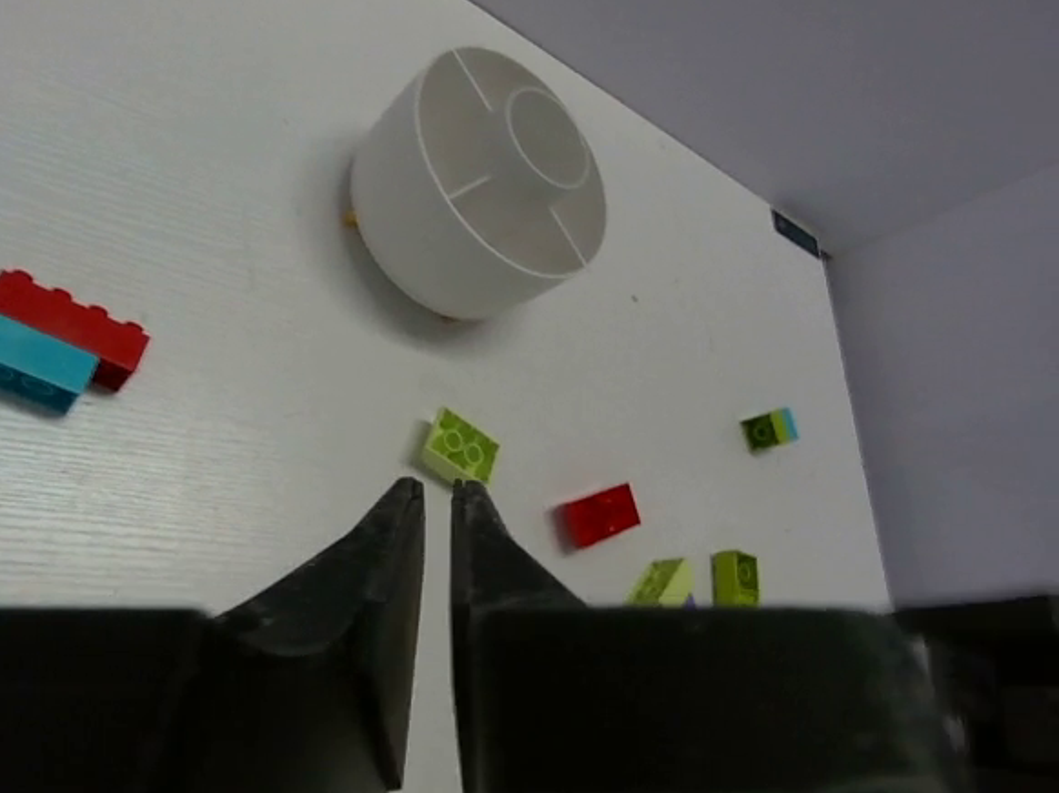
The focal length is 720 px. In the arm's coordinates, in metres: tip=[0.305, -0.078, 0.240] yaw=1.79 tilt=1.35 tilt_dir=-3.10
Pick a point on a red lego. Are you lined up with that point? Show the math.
Red lego: at (13, 297)
Going straight down, the gripper lands at: (131, 608)
Gap right in the image ≈ -0.076 m
Gap up in the image ≈ 0.114 m
Image right, in the arm's axes = (cos(yaw), sin(yaw)) = (cos(1.79), sin(1.79)) = (-0.217, 0.976)
Image up, in the arm's axes = (-sin(yaw), cos(yaw)) = (-0.976, -0.217)
Move = gap right × image right + gap up × image up = -0.076 × (-0.217, 0.976) + 0.114 × (-0.976, -0.217) = (-0.095, -0.099) m
Goal = tip + move = (0.305, -0.078) + (-0.095, -0.099) = (0.210, -0.177) m
Distance to move = √((-0.095)² + (-0.099)²) = 0.137 m
Lined up (within 0.02 m)? 0.137 ≥ 0.02, so no
